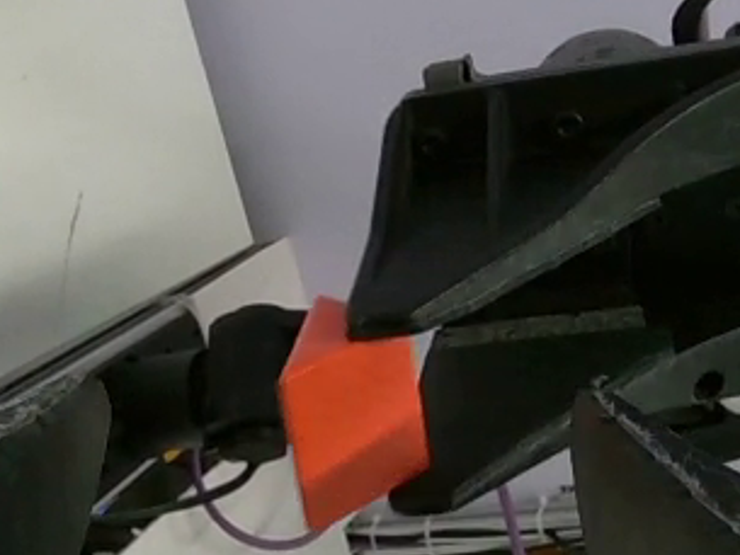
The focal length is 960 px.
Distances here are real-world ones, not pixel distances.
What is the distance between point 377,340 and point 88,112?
540mm

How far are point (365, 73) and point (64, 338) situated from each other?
0.359 m

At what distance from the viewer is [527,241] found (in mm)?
169

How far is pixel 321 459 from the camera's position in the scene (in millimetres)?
154

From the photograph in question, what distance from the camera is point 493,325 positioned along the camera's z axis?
223 millimetres

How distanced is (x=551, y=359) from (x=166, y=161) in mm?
567

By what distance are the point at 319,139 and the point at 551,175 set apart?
25.84 inches

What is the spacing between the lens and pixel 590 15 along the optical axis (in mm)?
747

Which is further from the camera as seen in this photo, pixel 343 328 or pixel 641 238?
pixel 641 238

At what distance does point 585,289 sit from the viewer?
0.734 ft

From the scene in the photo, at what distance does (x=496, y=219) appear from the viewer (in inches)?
7.01

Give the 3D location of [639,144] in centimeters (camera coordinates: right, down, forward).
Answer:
(5.1, -2.5, 18.1)

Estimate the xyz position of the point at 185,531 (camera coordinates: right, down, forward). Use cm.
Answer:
(-13.0, 18.0, 66.8)

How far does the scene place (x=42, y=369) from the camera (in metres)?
0.560

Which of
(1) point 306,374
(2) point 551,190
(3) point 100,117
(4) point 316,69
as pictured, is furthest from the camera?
(4) point 316,69

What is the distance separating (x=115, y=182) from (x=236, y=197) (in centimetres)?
17.4

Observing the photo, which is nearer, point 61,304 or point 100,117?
point 61,304

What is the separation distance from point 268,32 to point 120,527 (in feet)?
1.439

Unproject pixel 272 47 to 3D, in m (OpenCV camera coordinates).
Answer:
(-0.084, -0.199, 0.829)

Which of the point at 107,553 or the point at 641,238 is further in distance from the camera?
the point at 107,553

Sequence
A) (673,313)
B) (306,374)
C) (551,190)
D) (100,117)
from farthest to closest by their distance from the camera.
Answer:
1. (100,117)
2. (673,313)
3. (551,190)
4. (306,374)

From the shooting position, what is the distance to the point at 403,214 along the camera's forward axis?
18.7 cm

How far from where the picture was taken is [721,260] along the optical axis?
0.718 ft
